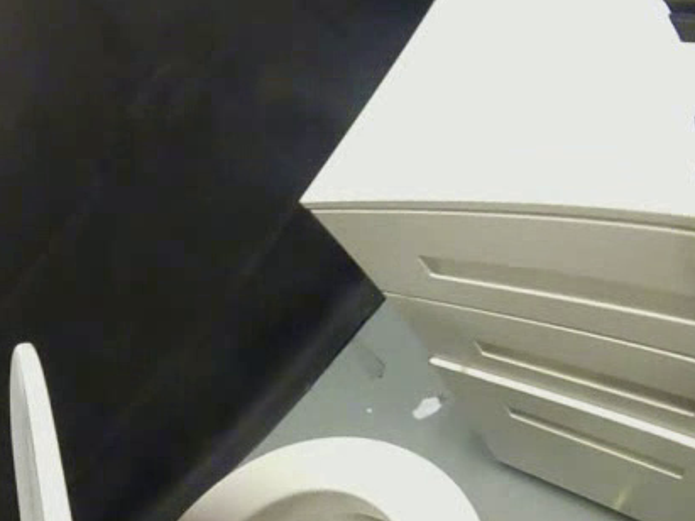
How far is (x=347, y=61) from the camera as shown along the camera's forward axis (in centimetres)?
119.2

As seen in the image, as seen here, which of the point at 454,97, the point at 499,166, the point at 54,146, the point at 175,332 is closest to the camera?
the point at 499,166

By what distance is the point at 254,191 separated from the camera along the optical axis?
3.671ft

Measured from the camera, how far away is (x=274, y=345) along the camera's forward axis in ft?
4.053

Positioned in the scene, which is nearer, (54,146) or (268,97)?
(54,146)

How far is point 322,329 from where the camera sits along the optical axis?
1.330m

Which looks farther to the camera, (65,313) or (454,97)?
(65,313)

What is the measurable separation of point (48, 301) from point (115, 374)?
222mm

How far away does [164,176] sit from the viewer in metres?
0.976

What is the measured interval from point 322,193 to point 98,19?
686 mm

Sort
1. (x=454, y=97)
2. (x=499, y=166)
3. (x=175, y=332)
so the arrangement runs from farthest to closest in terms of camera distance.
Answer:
(x=175, y=332), (x=454, y=97), (x=499, y=166)

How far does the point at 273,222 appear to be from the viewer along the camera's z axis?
1.167 m

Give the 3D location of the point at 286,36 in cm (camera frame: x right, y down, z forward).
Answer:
(-7.6, -54.2, 110.1)

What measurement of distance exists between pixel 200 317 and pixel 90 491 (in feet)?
1.588

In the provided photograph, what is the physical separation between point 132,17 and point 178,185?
381 mm

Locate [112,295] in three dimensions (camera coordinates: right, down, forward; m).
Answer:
(-0.421, 0.068, 0.931)

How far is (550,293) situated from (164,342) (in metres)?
0.827

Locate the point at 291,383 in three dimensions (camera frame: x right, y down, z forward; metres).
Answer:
(-0.125, 0.325, 1.271)

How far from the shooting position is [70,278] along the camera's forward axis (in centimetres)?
86.9

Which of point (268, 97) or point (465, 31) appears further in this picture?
point (268, 97)

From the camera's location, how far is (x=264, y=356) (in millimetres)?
1220

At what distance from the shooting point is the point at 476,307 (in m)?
0.490

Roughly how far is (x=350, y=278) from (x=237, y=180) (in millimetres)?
419
